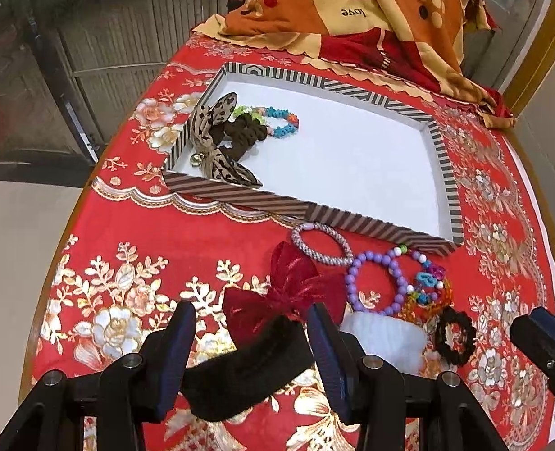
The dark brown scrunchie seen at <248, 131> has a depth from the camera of 30 centimetres.
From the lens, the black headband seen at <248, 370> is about 17 centimetres away.
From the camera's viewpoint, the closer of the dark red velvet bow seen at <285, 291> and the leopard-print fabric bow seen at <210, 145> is the dark red velvet bow.
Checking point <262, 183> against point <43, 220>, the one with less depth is point <262, 183>.
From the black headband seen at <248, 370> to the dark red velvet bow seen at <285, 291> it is 7 centimetres.
